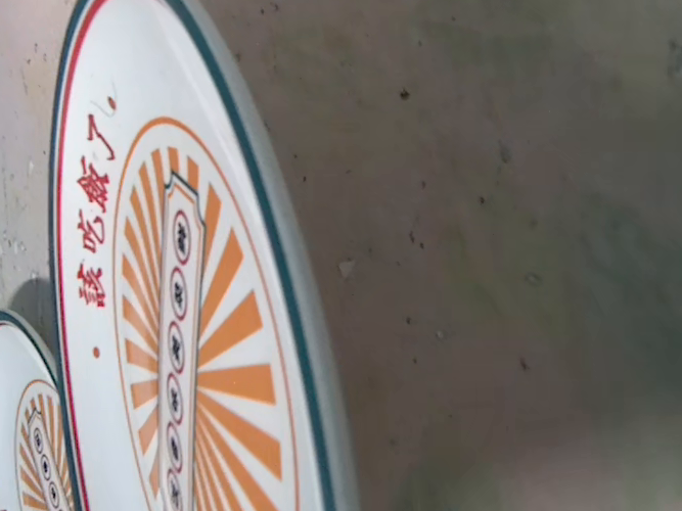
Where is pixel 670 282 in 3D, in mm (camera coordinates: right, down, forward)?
(56, 4, 119)

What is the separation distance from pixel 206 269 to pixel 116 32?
0.052 meters

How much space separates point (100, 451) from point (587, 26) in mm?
171

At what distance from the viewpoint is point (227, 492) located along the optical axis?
0.486 feet

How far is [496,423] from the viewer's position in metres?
0.150

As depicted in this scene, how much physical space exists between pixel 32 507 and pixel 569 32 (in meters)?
0.346

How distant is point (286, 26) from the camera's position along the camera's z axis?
7.12 inches

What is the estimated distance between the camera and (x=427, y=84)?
0.149 meters

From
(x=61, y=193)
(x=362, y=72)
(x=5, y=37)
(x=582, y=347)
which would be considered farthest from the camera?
(x=5, y=37)

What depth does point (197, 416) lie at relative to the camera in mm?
158

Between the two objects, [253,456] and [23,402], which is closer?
[253,456]

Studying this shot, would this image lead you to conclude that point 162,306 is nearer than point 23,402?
Yes

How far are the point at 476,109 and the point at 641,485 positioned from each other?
0.236 feet

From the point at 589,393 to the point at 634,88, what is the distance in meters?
0.054

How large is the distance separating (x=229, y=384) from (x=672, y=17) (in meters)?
0.103

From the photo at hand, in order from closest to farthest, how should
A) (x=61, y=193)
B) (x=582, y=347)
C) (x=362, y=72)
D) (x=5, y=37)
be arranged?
(x=582, y=347) → (x=362, y=72) → (x=61, y=193) → (x=5, y=37)

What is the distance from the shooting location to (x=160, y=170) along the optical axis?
0.505 feet

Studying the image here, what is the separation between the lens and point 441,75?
14.6cm

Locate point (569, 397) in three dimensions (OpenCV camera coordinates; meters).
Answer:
(0.044, 0.025, 0.137)

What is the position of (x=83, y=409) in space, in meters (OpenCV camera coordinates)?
(-0.077, 0.042, 0.215)

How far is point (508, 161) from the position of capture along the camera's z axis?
0.451 ft

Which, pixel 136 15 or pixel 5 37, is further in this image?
pixel 5 37

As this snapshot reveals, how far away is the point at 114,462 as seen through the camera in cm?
20.3
